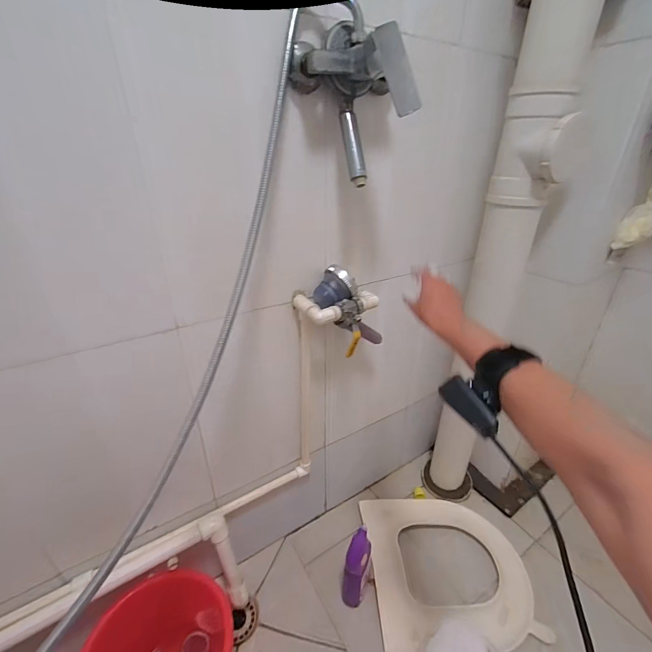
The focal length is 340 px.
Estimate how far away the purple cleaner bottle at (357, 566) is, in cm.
81.8
